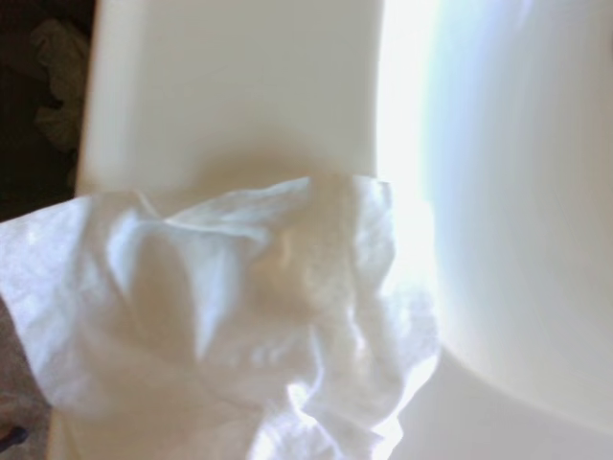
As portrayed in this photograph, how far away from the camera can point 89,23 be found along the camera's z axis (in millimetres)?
840

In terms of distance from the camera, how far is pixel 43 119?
81.2 centimetres

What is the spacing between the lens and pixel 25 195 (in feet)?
2.421

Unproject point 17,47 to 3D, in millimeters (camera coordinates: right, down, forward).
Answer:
(-371, -233, 723)

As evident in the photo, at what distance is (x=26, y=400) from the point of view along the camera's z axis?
41.58 inches

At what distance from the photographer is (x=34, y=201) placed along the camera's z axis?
737 mm

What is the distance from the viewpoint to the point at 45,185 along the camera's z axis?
0.818 m

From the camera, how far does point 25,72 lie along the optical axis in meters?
0.752

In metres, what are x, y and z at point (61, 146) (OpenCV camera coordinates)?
(-0.383, -0.133, 0.878)

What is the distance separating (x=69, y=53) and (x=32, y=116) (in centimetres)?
10.1

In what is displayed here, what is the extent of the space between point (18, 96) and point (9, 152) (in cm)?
7.6

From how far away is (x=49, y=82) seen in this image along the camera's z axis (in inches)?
31.50

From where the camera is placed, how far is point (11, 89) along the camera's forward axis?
729 mm

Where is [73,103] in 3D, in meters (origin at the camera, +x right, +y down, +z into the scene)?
(-0.342, -0.184, 0.822)
